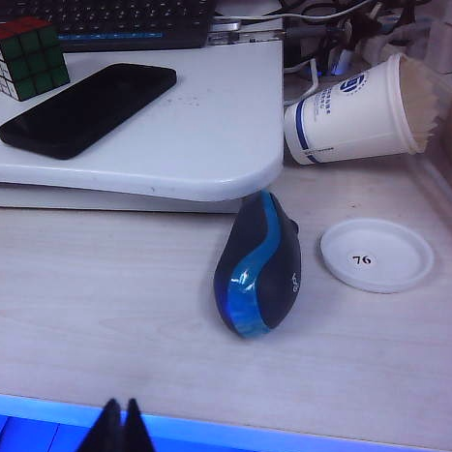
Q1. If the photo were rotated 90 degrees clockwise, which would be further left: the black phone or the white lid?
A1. the white lid

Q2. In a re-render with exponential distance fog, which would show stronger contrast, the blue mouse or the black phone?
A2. the blue mouse

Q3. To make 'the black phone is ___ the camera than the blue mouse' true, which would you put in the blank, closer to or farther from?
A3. farther from

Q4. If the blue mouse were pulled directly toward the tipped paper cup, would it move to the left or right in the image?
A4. right

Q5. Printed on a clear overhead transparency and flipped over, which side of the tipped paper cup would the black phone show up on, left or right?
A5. right

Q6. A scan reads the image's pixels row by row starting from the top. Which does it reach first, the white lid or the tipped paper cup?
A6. the tipped paper cup

